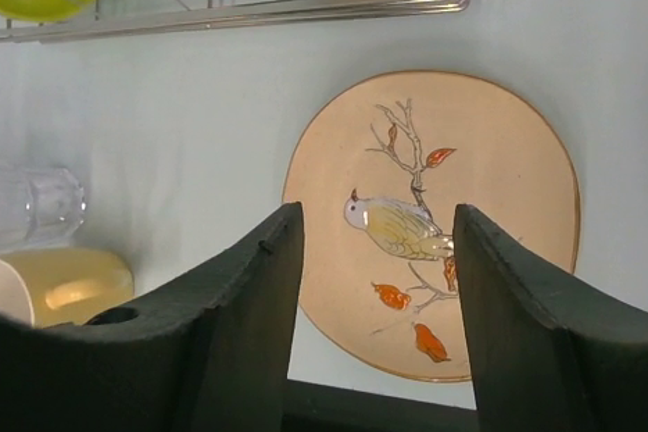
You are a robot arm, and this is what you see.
- Along the gripper's forward direction, how far do the fingertips have left to the tan-yellow handled mug located at (47, 286) (mm)?
- Approx. 80 mm.
- At what distance from the camera does the cream floral round plate located at (411, 145) appear (mm)?
- Approx. 373 mm.
- How far to the left or right of where the gripper is pointing is the cream floral round plate located at (411, 145) (mm)?
- Right: 21 mm.
- need to line the fingers up with the tan-yellow handled mug located at (47, 286), which way, left or right?
- Left.
